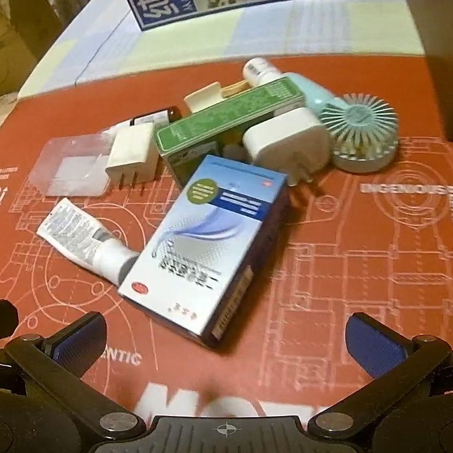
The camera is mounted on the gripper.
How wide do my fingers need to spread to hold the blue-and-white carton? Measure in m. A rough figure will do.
0.07
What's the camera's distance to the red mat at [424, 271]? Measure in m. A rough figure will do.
0.22
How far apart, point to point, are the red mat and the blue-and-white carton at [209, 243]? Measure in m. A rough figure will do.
0.14
